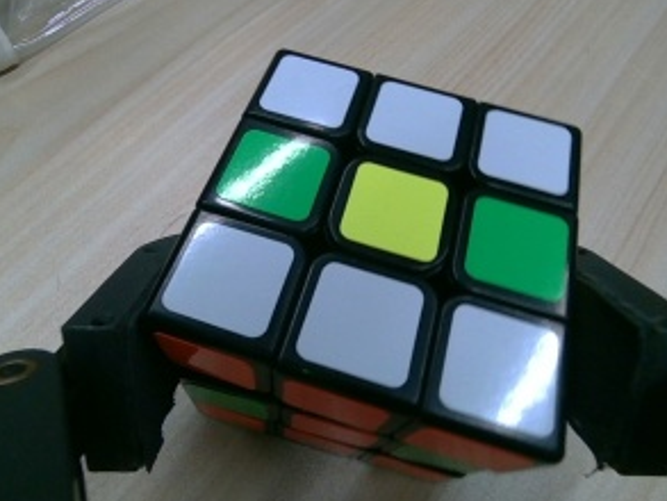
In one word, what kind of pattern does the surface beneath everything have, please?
Woodgrain
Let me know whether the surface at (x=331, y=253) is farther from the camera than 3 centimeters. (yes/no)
yes
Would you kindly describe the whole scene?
A puzzle cube with a black frame is held between two dark gripper fingers above a pale, wood-patterned surface. Its top face has a yellow center, a green square on either side of it, and white squares in the other two rows, while the front side shows mostly orange-red with some green. A bit of clear, shiny material is visible in the upper left corner.
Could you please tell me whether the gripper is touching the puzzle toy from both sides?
Yes, on both sides.
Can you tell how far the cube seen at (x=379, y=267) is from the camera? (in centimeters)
about 6.4 centimeters
